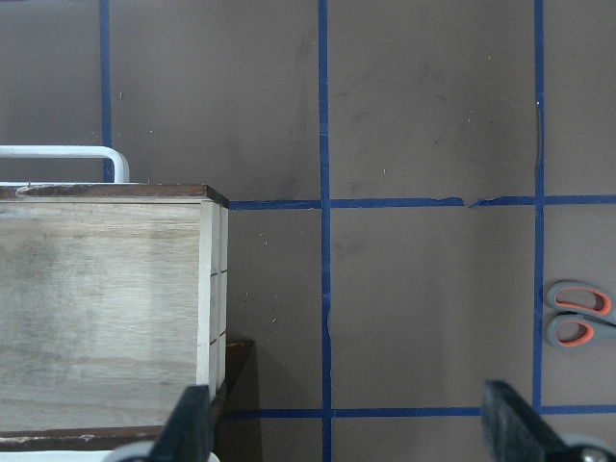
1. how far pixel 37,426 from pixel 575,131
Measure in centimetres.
about 61 cm
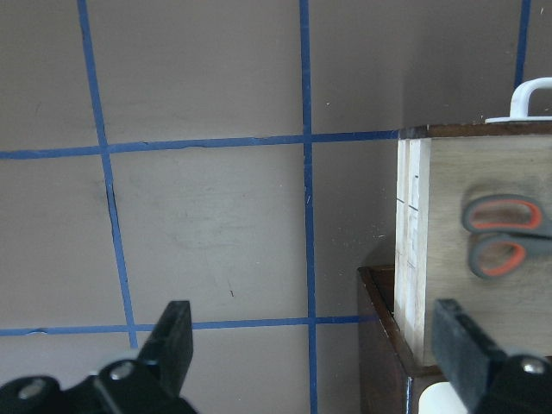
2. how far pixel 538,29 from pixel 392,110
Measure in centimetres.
about 18 cm
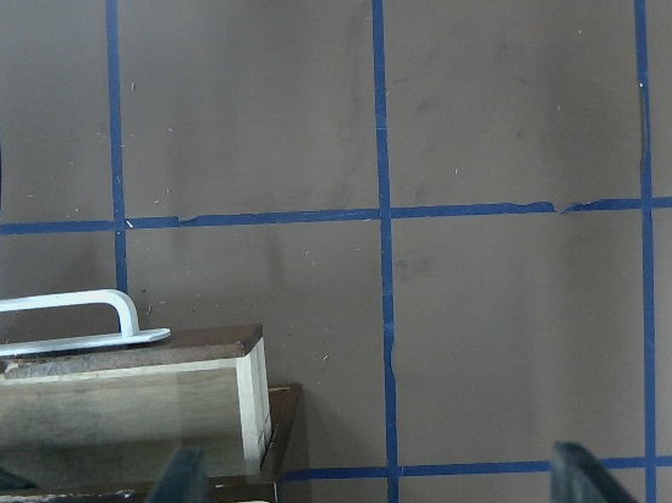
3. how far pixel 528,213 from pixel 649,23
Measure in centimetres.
about 20 cm
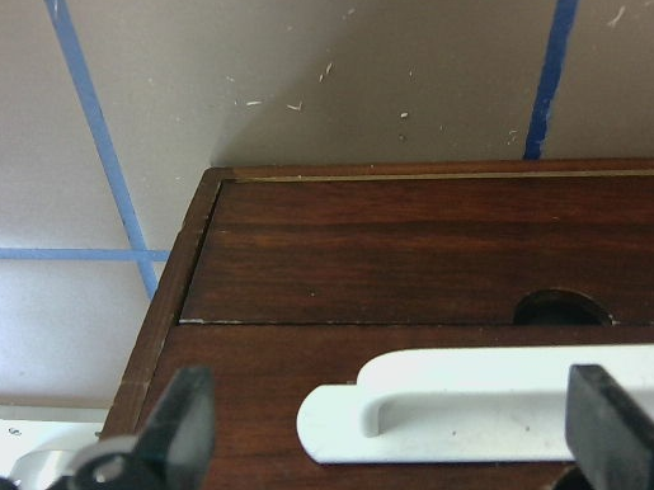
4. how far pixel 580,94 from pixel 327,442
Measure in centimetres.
about 21 cm
